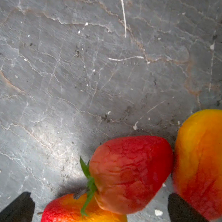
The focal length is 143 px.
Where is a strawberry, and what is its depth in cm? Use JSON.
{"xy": [130, 175], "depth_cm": 10.4}
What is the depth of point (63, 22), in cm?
13.7
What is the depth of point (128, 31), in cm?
13.1
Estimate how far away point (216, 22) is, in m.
0.12
